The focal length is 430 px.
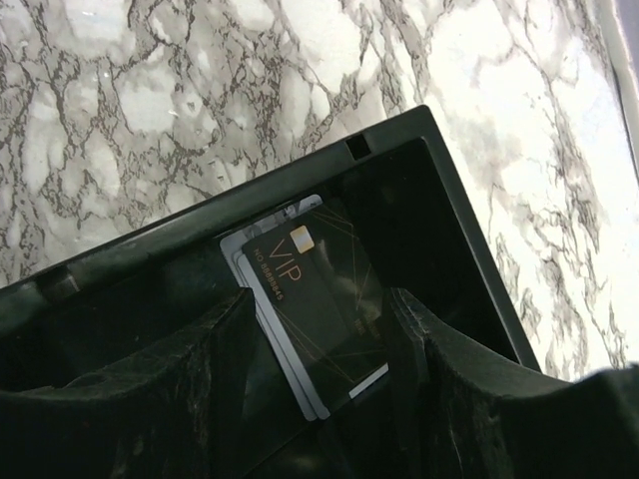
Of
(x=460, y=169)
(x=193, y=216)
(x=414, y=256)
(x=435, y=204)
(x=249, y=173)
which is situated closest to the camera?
(x=193, y=216)

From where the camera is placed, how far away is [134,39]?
0.612 ft

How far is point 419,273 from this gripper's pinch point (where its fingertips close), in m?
0.055

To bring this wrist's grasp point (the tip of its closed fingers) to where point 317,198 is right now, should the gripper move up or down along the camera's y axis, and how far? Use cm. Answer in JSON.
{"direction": "up", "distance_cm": 3.9}

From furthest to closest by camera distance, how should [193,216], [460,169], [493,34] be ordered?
1. [493,34]
2. [460,169]
3. [193,216]

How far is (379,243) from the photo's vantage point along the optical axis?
20.2 centimetres

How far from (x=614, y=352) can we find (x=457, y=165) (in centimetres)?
19.2

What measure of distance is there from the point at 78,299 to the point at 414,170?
0.370ft

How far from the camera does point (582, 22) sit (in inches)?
12.53

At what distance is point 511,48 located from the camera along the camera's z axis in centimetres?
28.3

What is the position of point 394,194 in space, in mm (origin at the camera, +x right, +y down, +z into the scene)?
(30, -18, 173)

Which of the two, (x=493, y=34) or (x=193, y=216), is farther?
(x=493, y=34)

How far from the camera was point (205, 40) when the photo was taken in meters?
0.199

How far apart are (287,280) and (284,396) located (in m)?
0.053

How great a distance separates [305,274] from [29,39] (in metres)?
0.145

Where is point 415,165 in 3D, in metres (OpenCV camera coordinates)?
(0.035, -0.027, 0.155)

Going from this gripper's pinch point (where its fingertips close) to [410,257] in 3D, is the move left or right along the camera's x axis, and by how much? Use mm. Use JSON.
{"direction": "right", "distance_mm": 39}

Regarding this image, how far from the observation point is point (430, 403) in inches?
3.25

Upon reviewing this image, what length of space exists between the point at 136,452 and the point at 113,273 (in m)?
0.054

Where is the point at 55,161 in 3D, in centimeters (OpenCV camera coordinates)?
(-10.2, -3.0, 17.1)

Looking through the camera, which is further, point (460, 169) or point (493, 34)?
point (493, 34)

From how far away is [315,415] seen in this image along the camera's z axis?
0.201m

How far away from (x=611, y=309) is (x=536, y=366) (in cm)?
19.7

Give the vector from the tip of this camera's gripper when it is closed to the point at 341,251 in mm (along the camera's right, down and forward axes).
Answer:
(11, -13, 63)

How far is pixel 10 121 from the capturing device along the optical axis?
16.6cm

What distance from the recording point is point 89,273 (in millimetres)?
103
